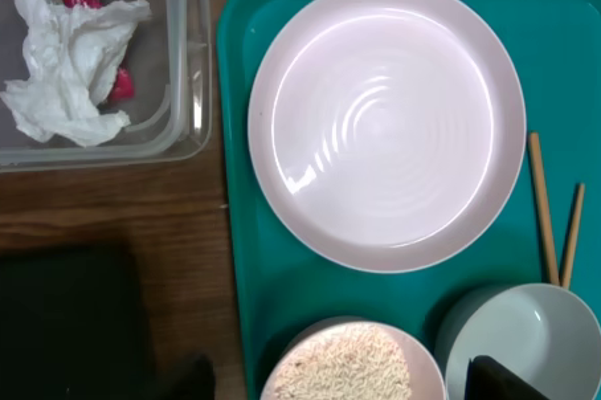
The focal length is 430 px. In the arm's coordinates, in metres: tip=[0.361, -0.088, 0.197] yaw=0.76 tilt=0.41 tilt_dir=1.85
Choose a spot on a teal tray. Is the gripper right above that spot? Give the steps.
Teal tray: pixel (565, 23)
Where the gripper would land: (281, 243)
Error right in the picture ~ 0.208 m
Error up in the picture ~ 0.161 m
Picture right, in the arm's axes = (cos(yaw), sin(yaw)) = (cos(0.76), sin(0.76)) = (0.725, 0.689)
Picture up, in the arm's axes = (-sin(yaw), cos(yaw)) = (-0.689, 0.725)
Move = error right * picture right + error up * picture up = 0.208 * (0.725, 0.689) + 0.161 * (-0.689, 0.725) = (0.040, 0.260) m
Goal = tip + move = (0.361, -0.088) + (0.040, 0.260) = (0.401, 0.172) m
Length of the move = sqrt(0.040**2 + 0.260**2) = 0.263 m
Lined up (within 0.02 m)? 0.263 >= 0.02, so no
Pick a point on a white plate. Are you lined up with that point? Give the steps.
White plate: pixel (388, 109)
Where the gripper would land: (281, 243)
Error right in the picture ~ 0.072 m
Error up in the picture ~ 0.092 m
Picture right, in the arm's axes = (cos(yaw), sin(yaw)) = (cos(0.76), sin(0.76)) = (0.725, 0.689)
Picture up, in the arm's axes = (-sin(yaw), cos(yaw)) = (-0.689, 0.725)
Move = error right * picture right + error up * picture up = 0.072 * (0.725, 0.689) + 0.092 * (-0.689, 0.725) = (-0.011, 0.116) m
Goal = tip + move = (0.361, -0.088) + (-0.011, 0.116) = (0.350, 0.028) m
Length of the move = sqrt((-0.011)**2 + 0.116**2) = 0.117 m
Lined up (within 0.02 m)? 0.117 >= 0.02, so no
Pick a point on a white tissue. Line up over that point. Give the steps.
White tissue: pixel (77, 41)
Where the gripper would land: (281, 243)
Error right in the picture ~ -0.103 m
Error up in the picture ~ 0.111 m
Picture right, in the arm's axes = (cos(yaw), sin(yaw)) = (cos(0.76), sin(0.76)) = (0.725, 0.689)
Picture up, in the arm's axes = (-sin(yaw), cos(yaw)) = (-0.689, 0.725)
Move = error right * picture right + error up * picture up = -0.103 * (0.725, 0.689) + 0.111 * (-0.689, 0.725) = (-0.151, 0.010) m
Goal = tip + move = (0.361, -0.088) + (-0.151, 0.010) = (0.210, -0.078) m
Length of the move = sqrt((-0.151)**2 + 0.010**2) = 0.151 m
Lined up to begin with (within 0.02 m)? 0.151 >= 0.02, so no
